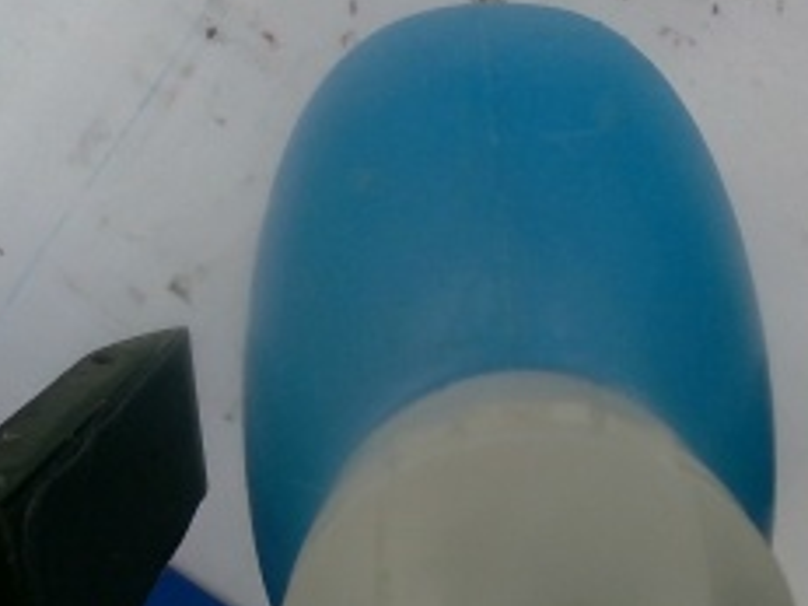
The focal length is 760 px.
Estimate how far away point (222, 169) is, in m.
0.227
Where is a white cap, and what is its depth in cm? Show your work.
Position in the image: (536, 590)
Opposite edges: (302, 555), (771, 555)
Span in the image = 771 − 302 = 469 px
True span ≈ 2.7 cm
Depth = focal length × true span ÷ span in the image = 760 × 2.7 ÷ 469 = 4.4 cm
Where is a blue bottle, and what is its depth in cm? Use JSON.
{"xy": [508, 446], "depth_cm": 4.6}
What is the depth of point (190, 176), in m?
0.228
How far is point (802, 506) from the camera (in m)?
0.241
